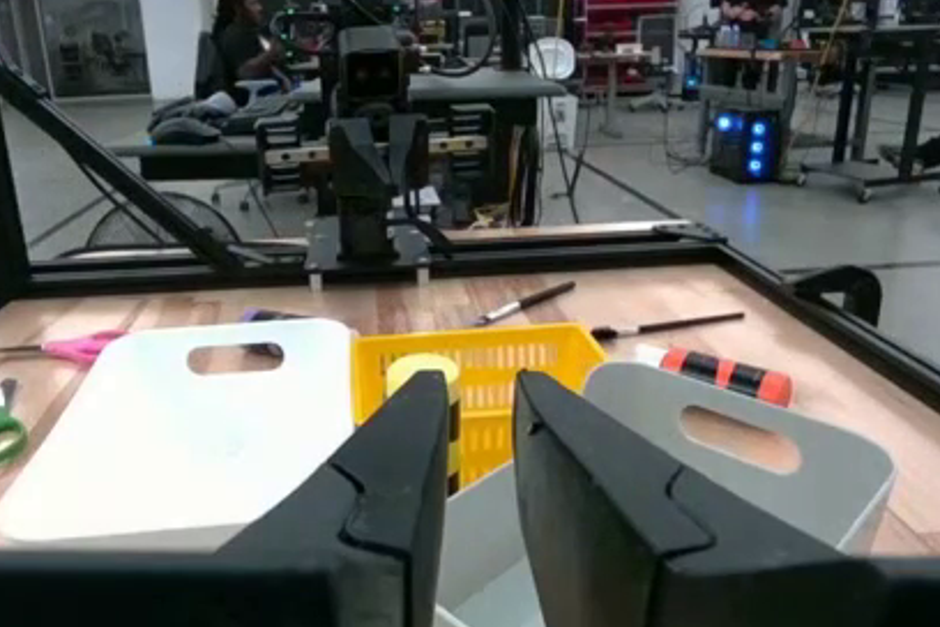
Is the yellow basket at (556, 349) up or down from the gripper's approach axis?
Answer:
Go down.
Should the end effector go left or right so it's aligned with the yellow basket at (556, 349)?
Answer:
Right, that's it.
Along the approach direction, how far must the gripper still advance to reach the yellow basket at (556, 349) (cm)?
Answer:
About 35.2 cm.
